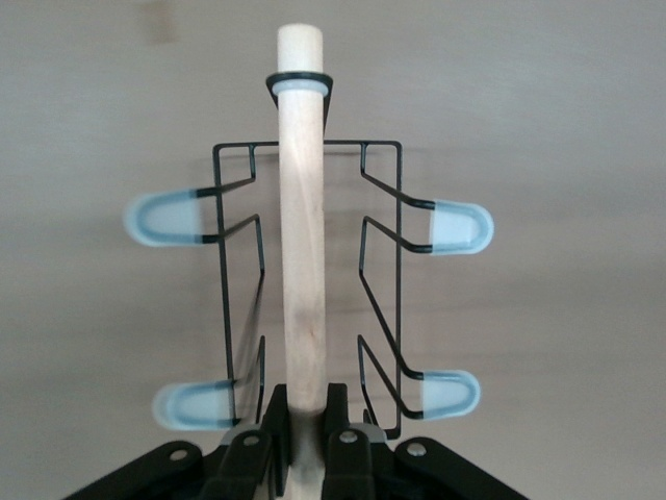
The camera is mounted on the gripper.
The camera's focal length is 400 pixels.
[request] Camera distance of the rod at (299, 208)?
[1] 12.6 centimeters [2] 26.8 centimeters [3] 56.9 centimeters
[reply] 1
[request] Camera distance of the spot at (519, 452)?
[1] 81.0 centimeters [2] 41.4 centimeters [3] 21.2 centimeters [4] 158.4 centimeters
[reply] 2
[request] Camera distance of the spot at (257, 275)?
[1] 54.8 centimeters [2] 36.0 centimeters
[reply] 2
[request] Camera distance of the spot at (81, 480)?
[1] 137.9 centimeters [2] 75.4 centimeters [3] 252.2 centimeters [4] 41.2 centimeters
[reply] 4
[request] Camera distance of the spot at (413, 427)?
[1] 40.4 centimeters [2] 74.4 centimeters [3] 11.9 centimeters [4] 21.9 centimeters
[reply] 1
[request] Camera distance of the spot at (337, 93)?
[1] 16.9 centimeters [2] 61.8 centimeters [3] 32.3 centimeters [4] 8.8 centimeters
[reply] 3
